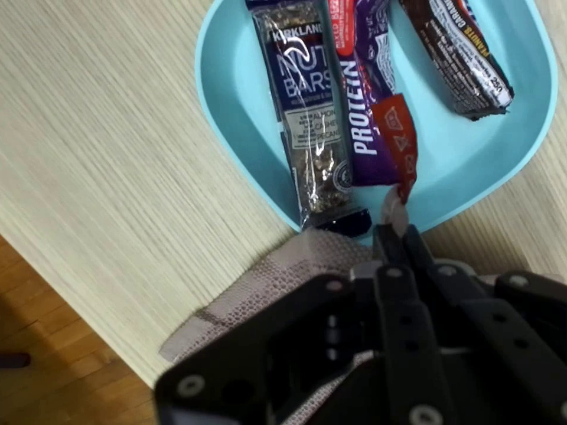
1. Give the 3D distance separating the purple Protein bar at (364, 118) and the turquoise tray at (456, 160).
About 78 mm.
2. Taking the turquoise tray at (456, 160) as the closer one, how much farther is pixel (234, 260)?
About 60 mm.
3. How far back from the lens is pixel (259, 72)?
About 287 mm.
4. Between pixel (33, 26) and pixel (12, 200), how far is it?
About 136 mm.
5. What is the depth value of the purple Protein bar at (364, 118)?
About 257 mm.
6. Could you check which is nearer to the camera, pixel (423, 336) or pixel (321, 56)?
Pixel (423, 336).
